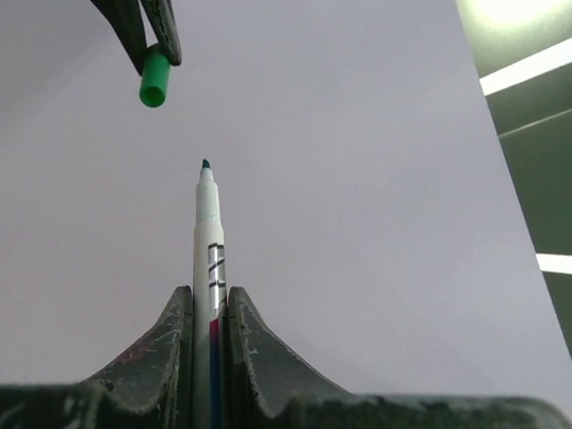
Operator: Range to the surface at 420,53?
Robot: About 80.9 centimeters
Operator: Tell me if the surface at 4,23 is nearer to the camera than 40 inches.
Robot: Yes
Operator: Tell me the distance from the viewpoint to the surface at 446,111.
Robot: About 81.8 centimeters
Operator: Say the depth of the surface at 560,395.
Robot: About 86.2 centimeters
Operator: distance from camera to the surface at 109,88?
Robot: About 69.0 centimeters
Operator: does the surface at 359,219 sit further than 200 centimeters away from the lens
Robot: No
